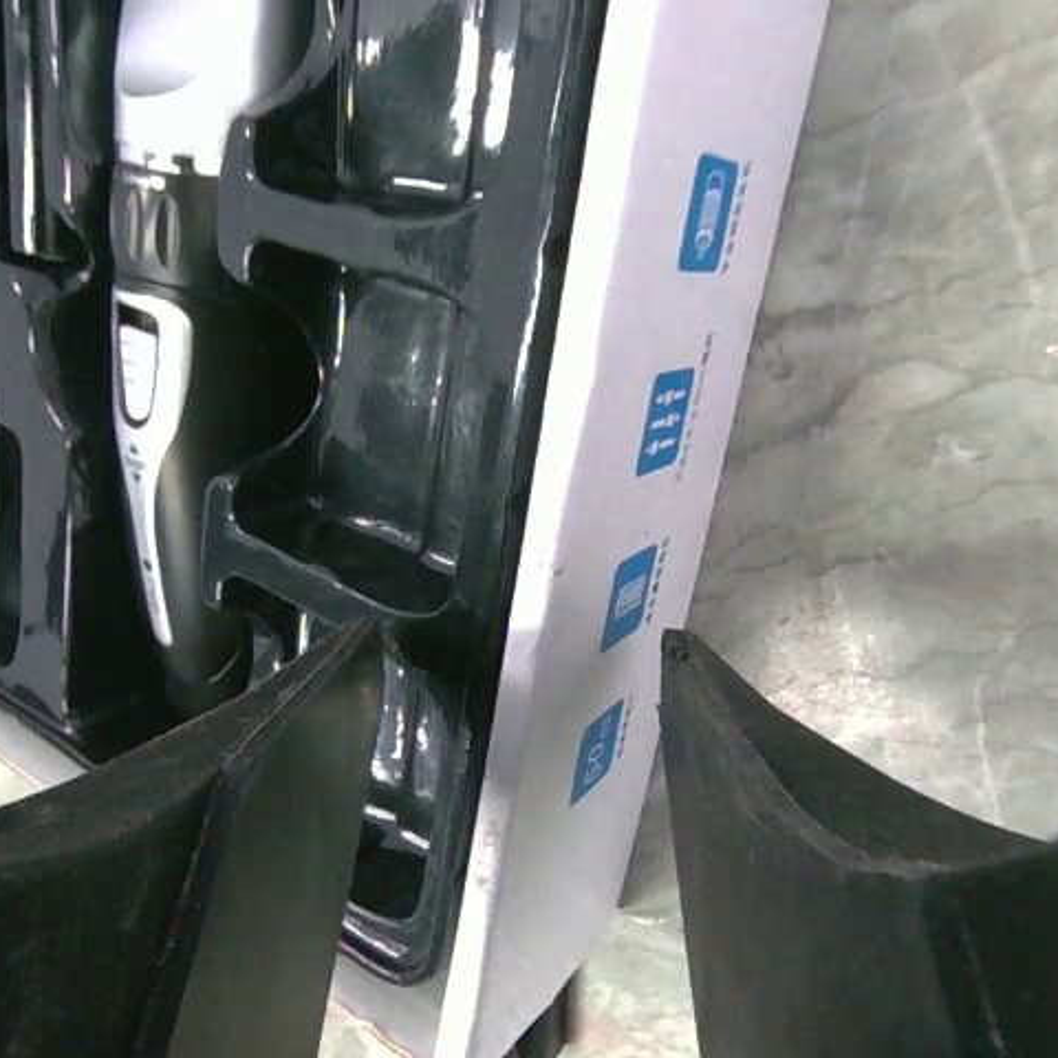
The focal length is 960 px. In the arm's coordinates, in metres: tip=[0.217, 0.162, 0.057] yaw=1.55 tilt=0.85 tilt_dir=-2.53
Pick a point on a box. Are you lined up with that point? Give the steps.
Box: pixel (702, 71)
Going straight down, the gripper lands at: (516, 644)
Offset right in the image ≈ 0.026 m
Offset up in the image ≈ 0.080 m
Image right, in the arm's axes = (cos(yaw), sin(yaw)) = (cos(1.55), sin(1.55)) = (0.021, 1.000)
Image up, in the arm's axes = (-sin(yaw), cos(yaw)) = (-1.000, 0.021)
Move = offset right × image right + offset up × image up = 0.026 × (0.021, 1.000) + 0.080 × (-1.000, 0.021) = (-0.079, 0.028) m
New position = tip + move = (0.217, 0.162) + (-0.079, 0.028) = (0.138, 0.190) m
Distance to move = √((-0.079)² + 0.028²) = 0.084 m
Lined up (within 0.02 m)? 0.084 ≥ 0.02, so no
